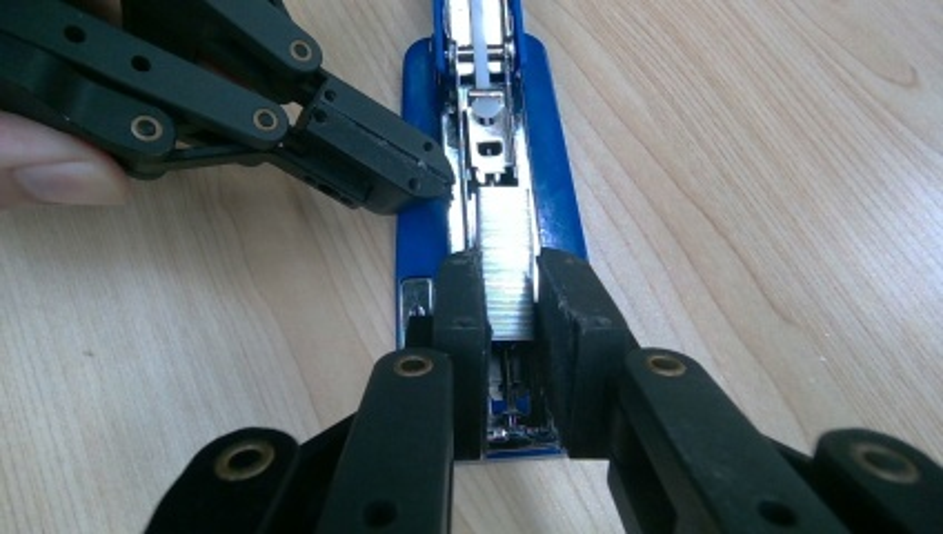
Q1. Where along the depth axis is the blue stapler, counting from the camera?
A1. ~133 mm

